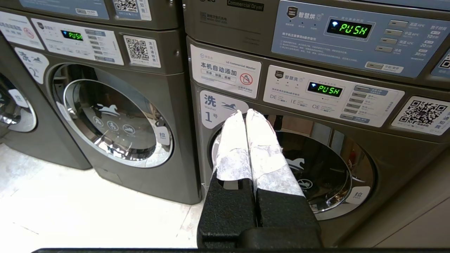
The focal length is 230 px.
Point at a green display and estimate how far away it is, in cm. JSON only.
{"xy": [353, 29], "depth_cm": 41.0}
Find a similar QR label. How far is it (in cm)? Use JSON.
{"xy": [141, 46], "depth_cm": 63.2}
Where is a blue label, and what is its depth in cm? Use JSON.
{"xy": [371, 41], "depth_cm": 41.1}
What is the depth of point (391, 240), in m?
0.82
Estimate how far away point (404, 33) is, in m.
0.39
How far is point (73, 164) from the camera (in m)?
1.38
